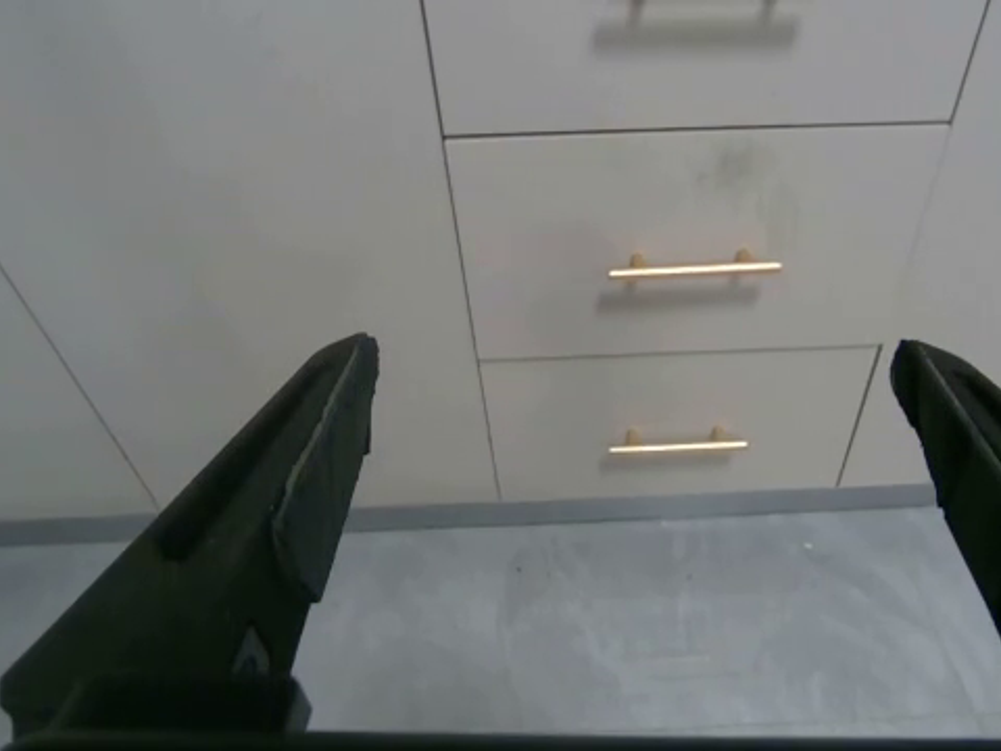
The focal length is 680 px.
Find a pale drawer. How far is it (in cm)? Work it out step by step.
Pixel: (780, 397)
Opposite edges: (493, 432), (853, 416)
Span in the image = √((853 − 493)² + (432 − 416)²) = 360 px
True span ≈ 41.5 cm
Depth = focal length × true span ÷ span in the image = 680 × 41.5 ÷ 360 = 78.4 cm
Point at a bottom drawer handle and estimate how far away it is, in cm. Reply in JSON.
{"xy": [720, 445], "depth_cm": 79.8}
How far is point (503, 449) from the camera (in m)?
0.80
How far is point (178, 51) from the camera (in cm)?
49.5
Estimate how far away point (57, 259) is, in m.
0.61
